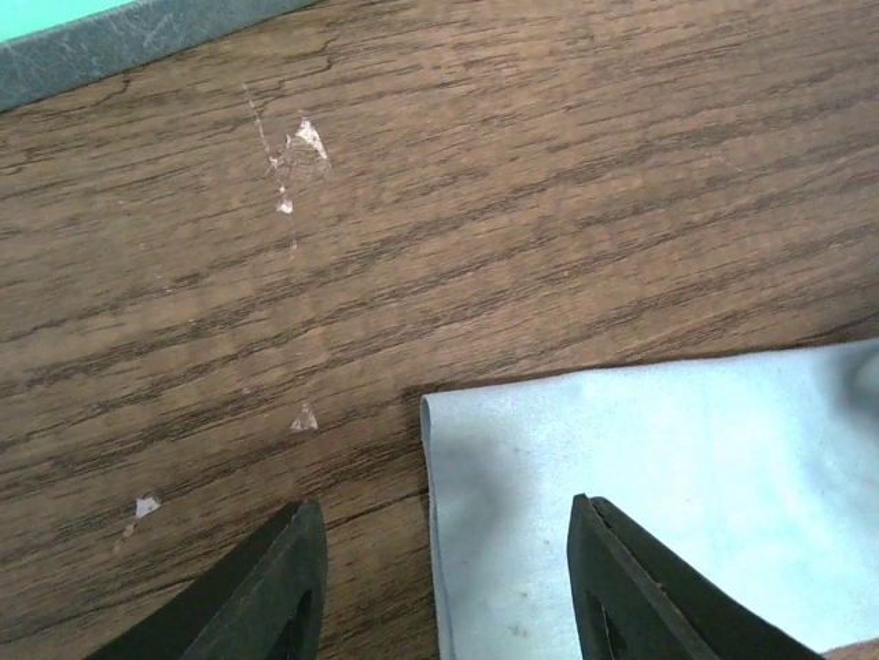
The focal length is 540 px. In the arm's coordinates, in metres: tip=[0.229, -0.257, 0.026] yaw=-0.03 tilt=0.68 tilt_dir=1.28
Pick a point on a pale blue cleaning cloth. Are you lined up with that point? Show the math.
Pale blue cleaning cloth: at (743, 459)
Going straight down, the gripper lands at: (431, 519)
Error right in the picture: about 0.076 m
Error up in the picture: about 0.010 m
Picture right, in the arm's axes = (cos(yaw), sin(yaw)) = (cos(-0.03), sin(-0.03)) = (1.000, -0.030)
Picture up, in the arm's axes = (-sin(yaw), cos(yaw)) = (0.030, 1.000)
Move = error right * picture right + error up * picture up = 0.076 * (1.000, -0.030) + 0.010 * (0.030, 1.000) = (0.076, 0.008) m
Goal = tip + move = (0.229, -0.257) + (0.076, 0.008) = (0.305, -0.249) m
Distance to move = sqrt(0.076^2 + 0.008^2) = 0.076 m
Lined up (within 0.02 m)? 0.076 >= 0.02, so no
